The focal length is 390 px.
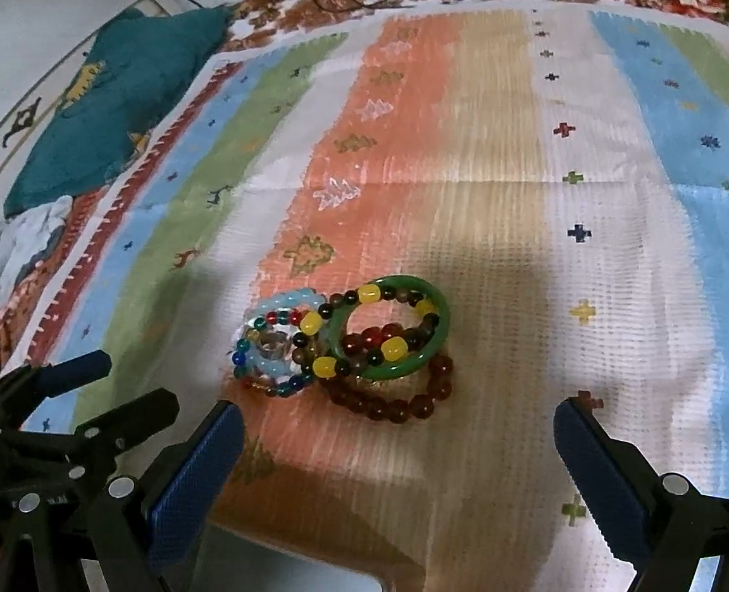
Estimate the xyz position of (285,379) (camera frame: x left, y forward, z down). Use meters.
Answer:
(0.050, 0.240, 0.053)

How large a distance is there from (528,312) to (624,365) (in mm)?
66

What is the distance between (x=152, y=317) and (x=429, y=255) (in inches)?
9.91

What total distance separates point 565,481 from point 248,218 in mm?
323

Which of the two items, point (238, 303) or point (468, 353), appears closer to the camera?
point (468, 353)

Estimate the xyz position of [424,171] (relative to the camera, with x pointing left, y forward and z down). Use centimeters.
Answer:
(-4.8, 30.6, -10.2)

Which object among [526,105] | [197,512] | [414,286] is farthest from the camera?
[526,105]

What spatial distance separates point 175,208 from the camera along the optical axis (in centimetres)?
40.9

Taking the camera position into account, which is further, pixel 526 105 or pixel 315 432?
pixel 526 105

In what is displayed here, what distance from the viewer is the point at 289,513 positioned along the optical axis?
0.198 m

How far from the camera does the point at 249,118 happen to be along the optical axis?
1.545 feet

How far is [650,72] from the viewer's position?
0.296 metres

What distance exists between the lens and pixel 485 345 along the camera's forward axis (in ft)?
0.704

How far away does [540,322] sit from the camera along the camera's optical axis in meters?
0.210

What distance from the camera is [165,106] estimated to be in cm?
61.0

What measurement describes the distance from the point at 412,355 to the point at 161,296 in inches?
9.87

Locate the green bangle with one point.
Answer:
(400, 369)

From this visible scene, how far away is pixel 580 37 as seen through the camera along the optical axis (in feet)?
1.200
